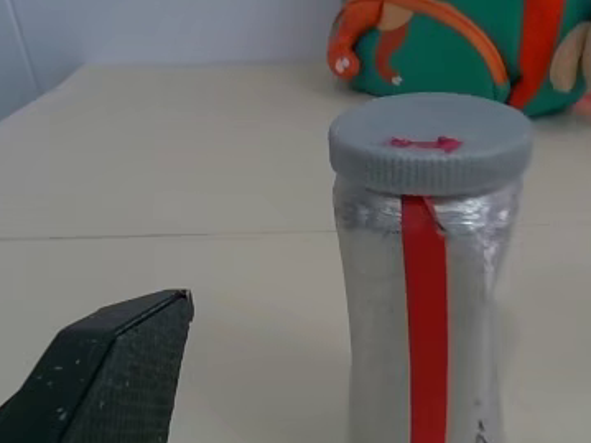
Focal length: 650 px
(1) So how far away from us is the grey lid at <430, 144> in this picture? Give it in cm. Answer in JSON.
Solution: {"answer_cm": 14.3}
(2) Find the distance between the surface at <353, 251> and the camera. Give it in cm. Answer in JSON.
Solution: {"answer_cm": 15.5}
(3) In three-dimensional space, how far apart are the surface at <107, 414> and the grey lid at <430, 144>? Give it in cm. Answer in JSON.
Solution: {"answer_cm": 9.5}
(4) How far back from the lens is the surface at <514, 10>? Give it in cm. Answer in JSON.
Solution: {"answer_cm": 43.9}
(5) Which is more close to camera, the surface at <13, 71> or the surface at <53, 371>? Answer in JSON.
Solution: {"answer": "surface at <53, 371>"}
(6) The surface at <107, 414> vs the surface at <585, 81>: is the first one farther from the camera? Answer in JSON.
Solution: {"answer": false}
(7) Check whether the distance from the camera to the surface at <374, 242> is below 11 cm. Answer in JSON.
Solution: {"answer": false}
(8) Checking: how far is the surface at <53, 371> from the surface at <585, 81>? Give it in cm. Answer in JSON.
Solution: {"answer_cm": 43.9}
